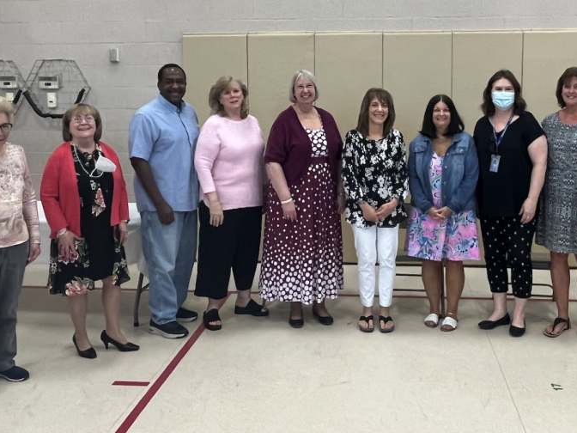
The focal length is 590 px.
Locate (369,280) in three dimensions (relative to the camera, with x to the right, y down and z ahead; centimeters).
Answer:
(48, 38, 348)

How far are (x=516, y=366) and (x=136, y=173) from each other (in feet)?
7.60

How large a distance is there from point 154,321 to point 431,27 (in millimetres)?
3356

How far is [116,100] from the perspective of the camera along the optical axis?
212 inches

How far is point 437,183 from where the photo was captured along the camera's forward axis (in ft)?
11.0

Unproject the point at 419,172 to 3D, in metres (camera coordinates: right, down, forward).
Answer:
(0.77, -0.26, 3.40)

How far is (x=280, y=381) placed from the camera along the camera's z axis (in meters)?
2.86

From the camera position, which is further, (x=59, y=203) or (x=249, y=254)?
(x=249, y=254)

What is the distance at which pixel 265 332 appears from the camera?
3.56 m

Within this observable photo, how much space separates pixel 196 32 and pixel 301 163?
2.44m

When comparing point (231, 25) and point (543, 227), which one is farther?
point (231, 25)

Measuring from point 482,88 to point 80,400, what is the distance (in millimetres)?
3889

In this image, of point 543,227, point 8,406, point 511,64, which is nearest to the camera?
point 8,406

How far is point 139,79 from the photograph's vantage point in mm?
5339

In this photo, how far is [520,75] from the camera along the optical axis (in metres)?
4.83

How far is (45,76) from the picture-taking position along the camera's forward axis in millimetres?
5364

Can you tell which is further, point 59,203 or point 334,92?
point 334,92

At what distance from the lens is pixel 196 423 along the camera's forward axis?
2.48 meters

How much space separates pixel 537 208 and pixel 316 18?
8.90ft

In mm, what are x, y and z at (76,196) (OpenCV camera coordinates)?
(-1024, -98, 2890)

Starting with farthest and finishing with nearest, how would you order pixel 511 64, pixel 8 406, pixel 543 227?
1. pixel 511 64
2. pixel 543 227
3. pixel 8 406

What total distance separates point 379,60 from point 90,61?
258cm

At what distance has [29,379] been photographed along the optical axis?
9.72ft
